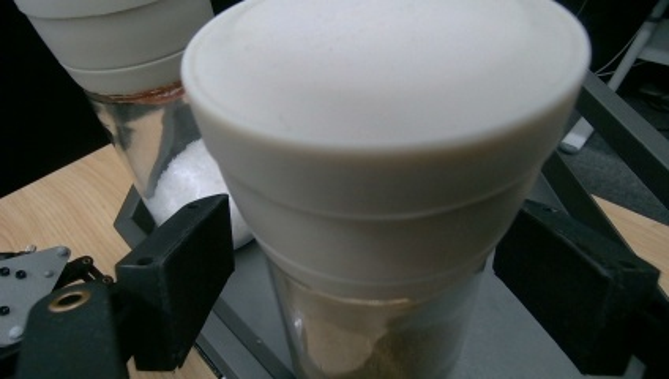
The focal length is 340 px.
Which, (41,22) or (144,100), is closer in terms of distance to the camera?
(41,22)

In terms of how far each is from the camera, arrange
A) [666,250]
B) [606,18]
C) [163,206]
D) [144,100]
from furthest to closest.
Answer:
[606,18]
[666,250]
[163,206]
[144,100]

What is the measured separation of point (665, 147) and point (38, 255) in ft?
1.113

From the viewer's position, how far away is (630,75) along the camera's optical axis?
208.1 cm

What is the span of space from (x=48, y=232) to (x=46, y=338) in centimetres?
39.3

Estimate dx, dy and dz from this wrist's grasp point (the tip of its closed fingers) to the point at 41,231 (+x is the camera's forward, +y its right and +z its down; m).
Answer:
(0.241, -0.312, 0.034)

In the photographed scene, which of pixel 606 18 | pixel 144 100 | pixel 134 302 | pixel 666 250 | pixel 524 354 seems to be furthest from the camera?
pixel 606 18

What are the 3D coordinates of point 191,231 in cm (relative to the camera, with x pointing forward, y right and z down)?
(7.5, -3.1, 0.9)

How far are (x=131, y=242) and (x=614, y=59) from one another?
8.888ft

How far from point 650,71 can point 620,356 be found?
9.166ft

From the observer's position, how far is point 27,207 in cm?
37.7

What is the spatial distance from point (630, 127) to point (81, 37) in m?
0.244

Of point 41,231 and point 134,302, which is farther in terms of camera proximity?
point 41,231

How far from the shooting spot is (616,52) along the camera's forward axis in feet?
6.644

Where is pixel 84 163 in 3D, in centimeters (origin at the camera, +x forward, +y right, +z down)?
(42.7, -31.3, -3.4)

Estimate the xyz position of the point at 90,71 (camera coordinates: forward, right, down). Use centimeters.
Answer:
(11.4, -8.2, -4.0)

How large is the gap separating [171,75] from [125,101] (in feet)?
0.065

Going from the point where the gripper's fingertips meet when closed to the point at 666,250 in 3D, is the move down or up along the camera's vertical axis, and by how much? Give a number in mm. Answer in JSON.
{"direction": "down", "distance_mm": 47}

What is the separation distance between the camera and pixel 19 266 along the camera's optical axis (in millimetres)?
191

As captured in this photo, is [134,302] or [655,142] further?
[655,142]

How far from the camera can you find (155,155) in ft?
0.466

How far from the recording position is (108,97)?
123 mm

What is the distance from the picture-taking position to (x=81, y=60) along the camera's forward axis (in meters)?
0.112

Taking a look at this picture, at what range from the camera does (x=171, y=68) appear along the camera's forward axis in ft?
0.398

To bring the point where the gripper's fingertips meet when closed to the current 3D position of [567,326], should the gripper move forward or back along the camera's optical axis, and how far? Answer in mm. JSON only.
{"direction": "back", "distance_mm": 41}

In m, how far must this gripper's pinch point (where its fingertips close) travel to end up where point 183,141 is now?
0.081

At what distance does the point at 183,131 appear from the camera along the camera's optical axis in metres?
0.139
